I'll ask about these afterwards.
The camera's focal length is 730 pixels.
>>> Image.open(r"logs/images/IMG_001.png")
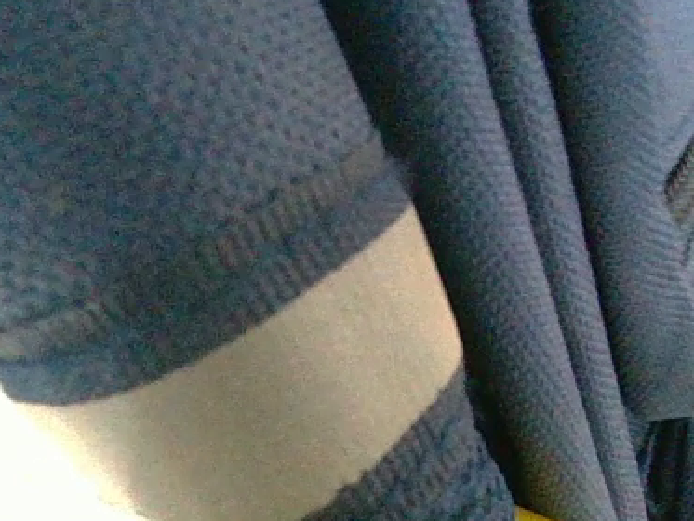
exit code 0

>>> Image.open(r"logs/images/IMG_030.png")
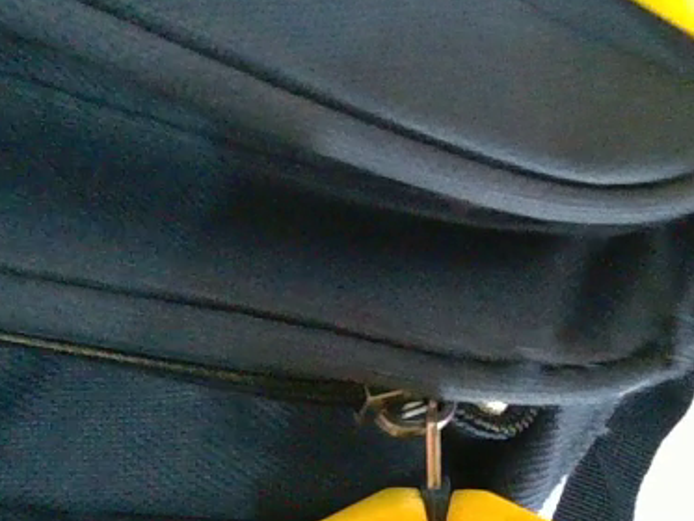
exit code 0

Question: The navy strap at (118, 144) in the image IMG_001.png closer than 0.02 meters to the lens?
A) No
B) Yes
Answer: A)

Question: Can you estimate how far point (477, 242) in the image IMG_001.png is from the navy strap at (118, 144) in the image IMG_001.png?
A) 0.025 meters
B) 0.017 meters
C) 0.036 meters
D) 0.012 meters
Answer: C)

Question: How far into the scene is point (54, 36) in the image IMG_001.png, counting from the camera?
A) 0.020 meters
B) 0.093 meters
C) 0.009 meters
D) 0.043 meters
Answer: D)

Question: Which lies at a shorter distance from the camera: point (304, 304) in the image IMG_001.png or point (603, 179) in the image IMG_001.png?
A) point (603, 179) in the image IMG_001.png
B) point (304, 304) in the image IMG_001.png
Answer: B)

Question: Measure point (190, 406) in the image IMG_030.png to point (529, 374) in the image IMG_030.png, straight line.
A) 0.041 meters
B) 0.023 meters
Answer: A)

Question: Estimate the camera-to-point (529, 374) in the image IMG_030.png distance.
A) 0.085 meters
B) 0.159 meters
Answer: A)

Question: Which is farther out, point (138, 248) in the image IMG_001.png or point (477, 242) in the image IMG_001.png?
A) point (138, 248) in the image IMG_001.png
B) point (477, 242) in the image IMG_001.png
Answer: B)

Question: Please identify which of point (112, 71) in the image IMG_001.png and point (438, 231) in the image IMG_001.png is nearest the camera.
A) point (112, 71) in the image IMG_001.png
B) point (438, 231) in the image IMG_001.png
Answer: A)

